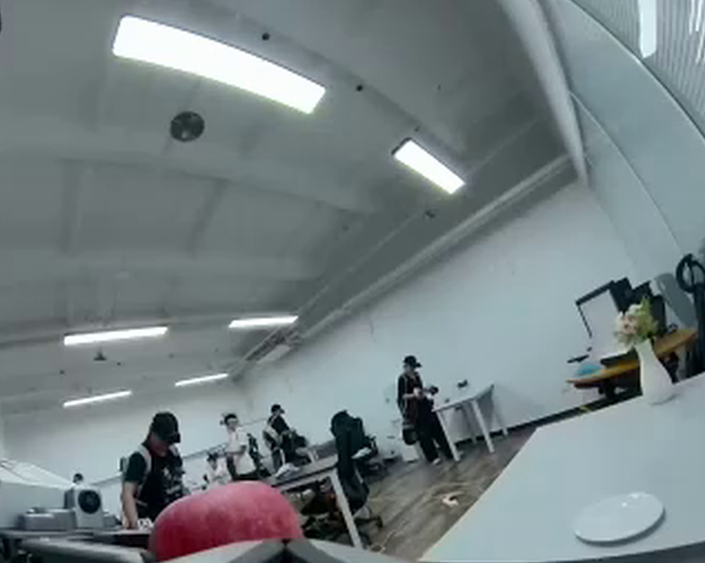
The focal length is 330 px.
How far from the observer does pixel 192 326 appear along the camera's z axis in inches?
209.26

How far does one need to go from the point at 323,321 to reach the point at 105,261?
3.758m

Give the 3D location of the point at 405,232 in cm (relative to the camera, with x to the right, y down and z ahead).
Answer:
(81.1, -75.3, 532.8)

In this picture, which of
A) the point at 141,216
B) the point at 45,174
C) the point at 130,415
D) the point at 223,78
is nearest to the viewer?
the point at 223,78

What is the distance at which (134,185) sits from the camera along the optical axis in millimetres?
3141

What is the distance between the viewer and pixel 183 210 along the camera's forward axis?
3718 millimetres

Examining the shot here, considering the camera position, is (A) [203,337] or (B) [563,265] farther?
(A) [203,337]

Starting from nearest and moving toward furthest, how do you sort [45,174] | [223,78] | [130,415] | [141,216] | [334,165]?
[223,78] → [45,174] → [141,216] → [334,165] → [130,415]

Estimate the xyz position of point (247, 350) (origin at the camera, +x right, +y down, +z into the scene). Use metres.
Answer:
(-2.166, 1.380, 6.651)

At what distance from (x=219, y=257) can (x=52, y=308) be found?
2.543 metres

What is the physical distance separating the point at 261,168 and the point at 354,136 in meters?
1.093

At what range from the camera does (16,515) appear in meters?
0.112

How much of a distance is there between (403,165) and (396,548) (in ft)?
14.275

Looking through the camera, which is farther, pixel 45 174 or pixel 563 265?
pixel 563 265

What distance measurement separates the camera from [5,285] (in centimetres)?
296.1

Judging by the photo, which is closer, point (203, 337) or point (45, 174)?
point (45, 174)

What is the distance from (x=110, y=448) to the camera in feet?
15.100

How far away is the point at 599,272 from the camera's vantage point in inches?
158.21

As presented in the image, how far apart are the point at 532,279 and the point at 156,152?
4.682 m

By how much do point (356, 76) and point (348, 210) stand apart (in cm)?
207.4

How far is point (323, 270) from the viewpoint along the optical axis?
19.721ft

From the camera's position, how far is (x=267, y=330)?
664.1 centimetres

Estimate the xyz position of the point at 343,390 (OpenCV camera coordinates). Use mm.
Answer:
(-137, 2021, 6079)
